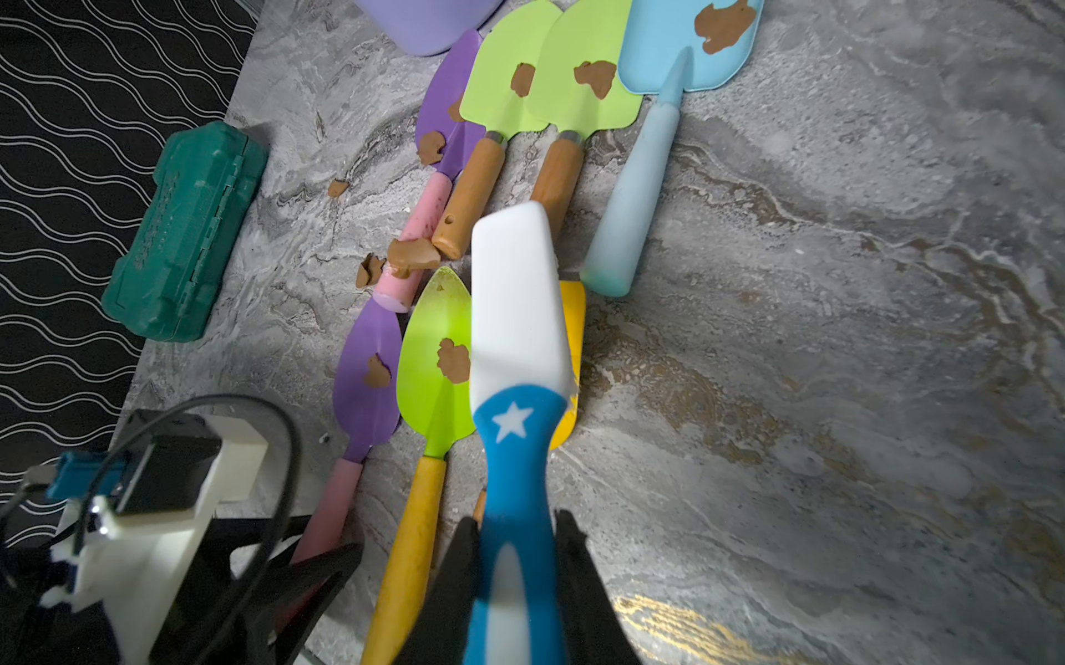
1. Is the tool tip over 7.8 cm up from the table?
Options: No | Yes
Yes
